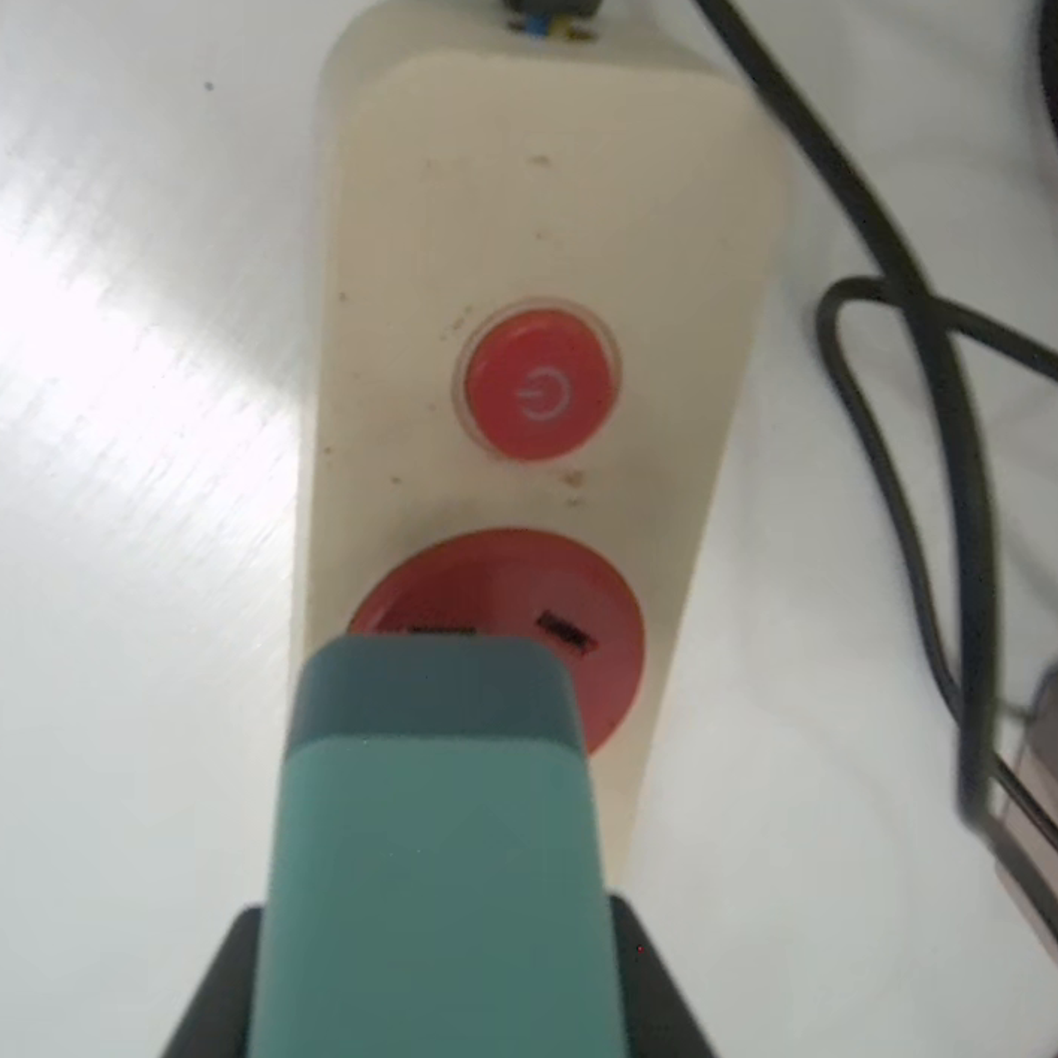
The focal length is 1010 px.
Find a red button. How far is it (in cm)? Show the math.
Position in the image: (540, 365)
Edge pixels: (462, 384), (616, 384)
Span in pixels = 616 − 462 = 154 px
Physical span ≈ 1.5 cm
Distance = focal length × physical span / span in pixels = 1010 × 1.5 / 154 = 9.8 cm
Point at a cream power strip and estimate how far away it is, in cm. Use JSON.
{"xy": [549, 178], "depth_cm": 8.7}
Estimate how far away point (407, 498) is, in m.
0.099
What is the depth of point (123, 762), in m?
0.150
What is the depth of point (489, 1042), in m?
0.066
